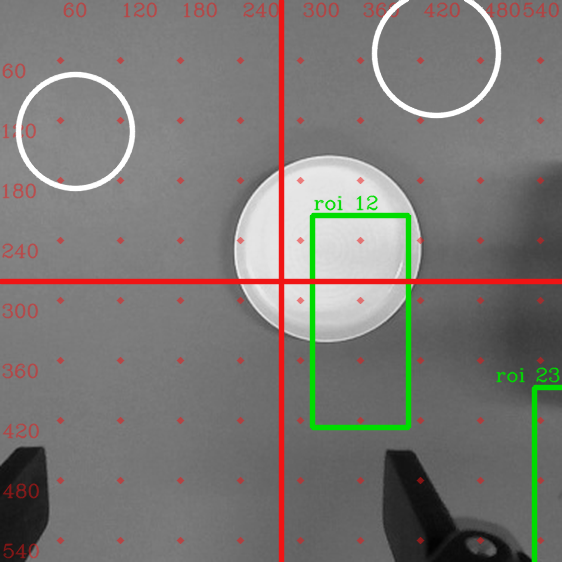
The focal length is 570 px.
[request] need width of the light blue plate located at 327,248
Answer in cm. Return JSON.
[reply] {"estimate_cm": 18.7}
